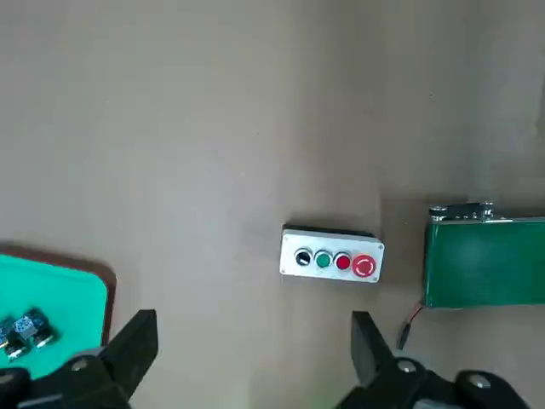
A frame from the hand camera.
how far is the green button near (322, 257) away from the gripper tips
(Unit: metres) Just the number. 0.399
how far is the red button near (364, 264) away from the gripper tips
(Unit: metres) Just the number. 0.412
